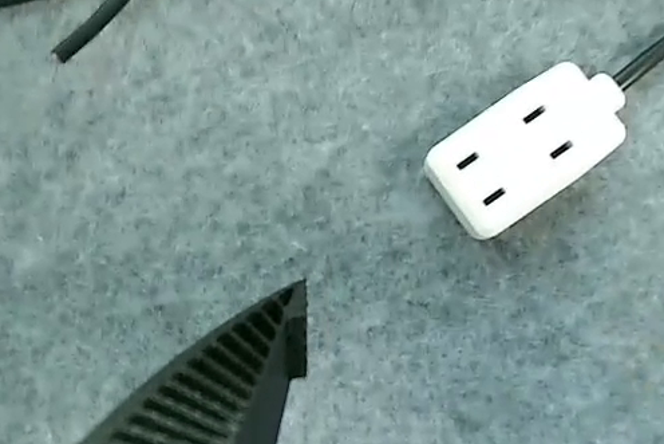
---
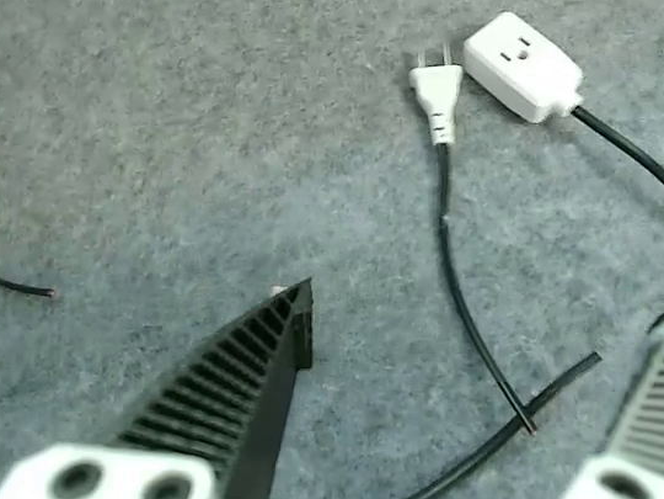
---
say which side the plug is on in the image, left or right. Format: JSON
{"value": "right"}
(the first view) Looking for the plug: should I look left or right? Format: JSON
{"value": "right"}
